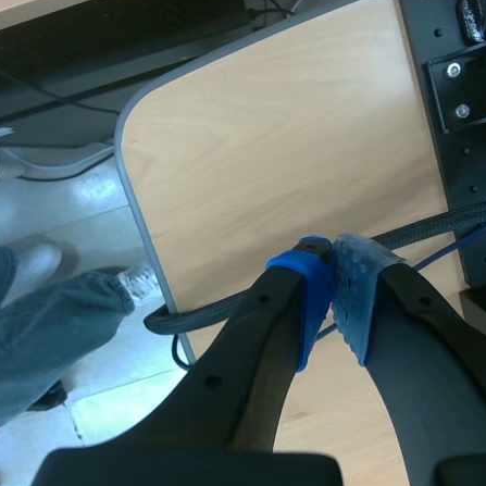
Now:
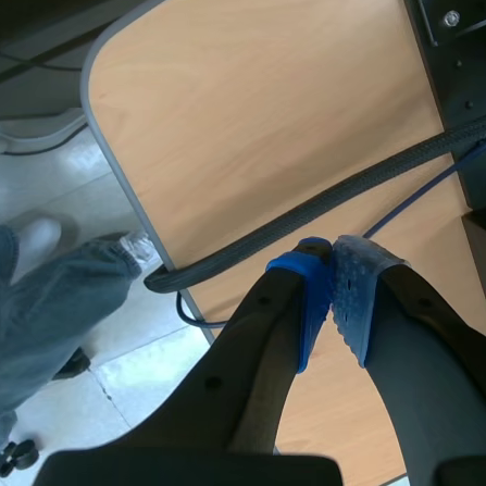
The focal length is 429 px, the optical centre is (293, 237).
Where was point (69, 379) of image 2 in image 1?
[41, 412]
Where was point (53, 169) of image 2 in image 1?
[64, 197]
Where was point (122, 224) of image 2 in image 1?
[122, 259]
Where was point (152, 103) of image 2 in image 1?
[179, 154]
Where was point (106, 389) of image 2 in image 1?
[77, 427]
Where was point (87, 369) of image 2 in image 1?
[62, 403]
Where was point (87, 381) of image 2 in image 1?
[60, 416]
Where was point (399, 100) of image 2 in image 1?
[409, 177]
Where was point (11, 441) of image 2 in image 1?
out of view
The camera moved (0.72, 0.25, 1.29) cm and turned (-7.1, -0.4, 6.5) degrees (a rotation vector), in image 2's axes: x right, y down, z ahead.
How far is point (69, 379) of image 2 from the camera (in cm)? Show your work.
Match in image 1: (41, 412)
Lens distortion: small
Corrected for the turn = (41, 412) rotated by (7.1, 0.4, -6.5) degrees = (74, 378)
Parallax in x = 74 - 69 = 5 px, too small to triangulate
Depth ~ 120.3 cm
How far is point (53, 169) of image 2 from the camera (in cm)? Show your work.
Match in image 1: (64, 197)
Lens distortion: small
Corrected for the turn = (64, 197) rotated by (7.1, 0.4, -6.5) degrees = (58, 169)
Parallax in x = 58 - 53 = 5 px, too small to triangulate
Depth ~ 104.4 cm
